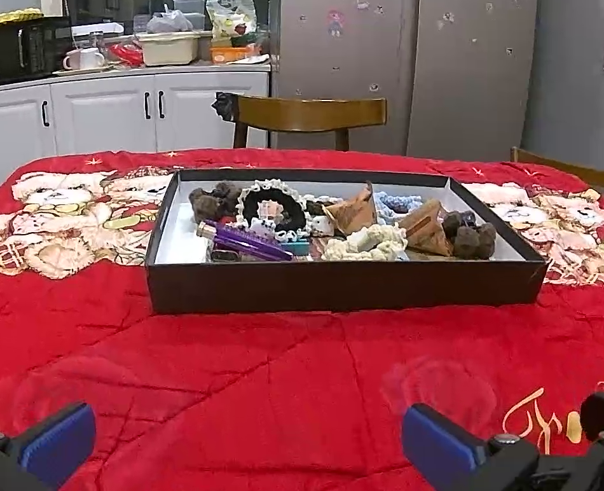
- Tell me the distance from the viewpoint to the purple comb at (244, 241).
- Depth: 38.5 cm.
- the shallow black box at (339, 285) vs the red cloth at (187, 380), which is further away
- Farther: the shallow black box
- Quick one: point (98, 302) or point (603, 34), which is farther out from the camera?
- Point (603, 34) is farther.
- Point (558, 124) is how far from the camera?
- 148.8 cm or so.
